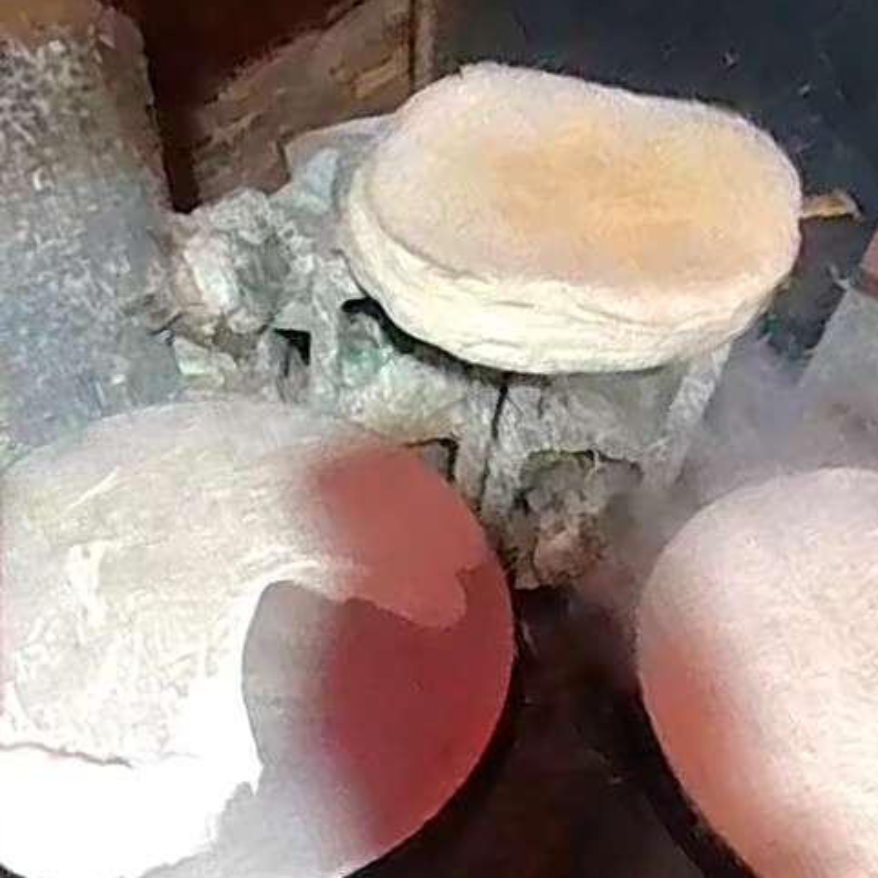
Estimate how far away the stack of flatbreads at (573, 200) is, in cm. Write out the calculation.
Edges: (348, 185), (789, 273)
True size ≈ 40.5 cm
Apparent size = sqrt((789 - 348)^2 + (273 - 185)^2) = 450 px
Focal length ≈ 1100 px
Depth = focal length * true size / apparent size = 1100 * 40.5 / 450 = 99.0 cm
